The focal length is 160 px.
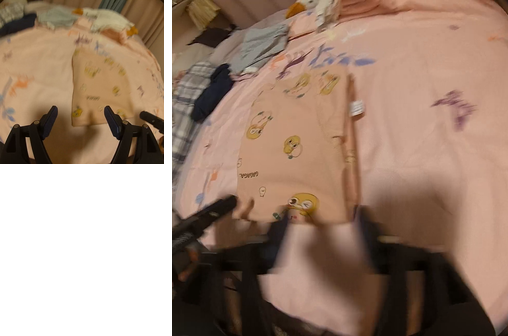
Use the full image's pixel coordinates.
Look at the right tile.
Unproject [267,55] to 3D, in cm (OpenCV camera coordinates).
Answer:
(-24.8, -40.4, 41.6)

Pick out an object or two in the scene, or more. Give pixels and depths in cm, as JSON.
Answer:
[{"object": "grey-blue garment", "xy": [265, 44], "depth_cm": 41.0}]

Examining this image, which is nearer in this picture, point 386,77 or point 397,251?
point 397,251

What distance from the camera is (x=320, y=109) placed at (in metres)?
0.167

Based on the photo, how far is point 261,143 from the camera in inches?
7.39

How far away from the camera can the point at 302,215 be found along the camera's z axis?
0.141 meters

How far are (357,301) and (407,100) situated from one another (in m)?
0.206

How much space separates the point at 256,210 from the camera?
0.558 ft

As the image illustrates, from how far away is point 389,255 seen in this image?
68 millimetres

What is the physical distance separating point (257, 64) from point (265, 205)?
20.69 inches

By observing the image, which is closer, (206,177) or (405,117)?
(405,117)

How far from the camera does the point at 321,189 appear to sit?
145 mm

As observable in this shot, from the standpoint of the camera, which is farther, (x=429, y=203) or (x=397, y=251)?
(x=429, y=203)

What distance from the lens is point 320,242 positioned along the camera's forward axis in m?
0.136

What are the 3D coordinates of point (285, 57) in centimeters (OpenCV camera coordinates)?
(-14.6, -31.6, 34.9)

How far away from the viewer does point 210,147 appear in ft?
1.138

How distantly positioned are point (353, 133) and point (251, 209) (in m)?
0.154

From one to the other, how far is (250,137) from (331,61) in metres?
0.206
